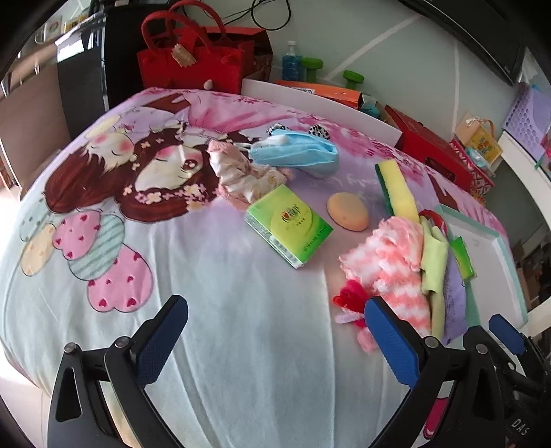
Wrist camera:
Panning which way, right or left, would be sensible if you want the yellow sponge at (x=400, y=203) centred in the shot? -> right
If the blue face mask at (x=309, y=153) and the yellow sponge at (x=400, y=203) were packed into a tray keeping their left-to-right order from the photo, which end would the yellow sponge at (x=400, y=203) go in, right or left? -> right
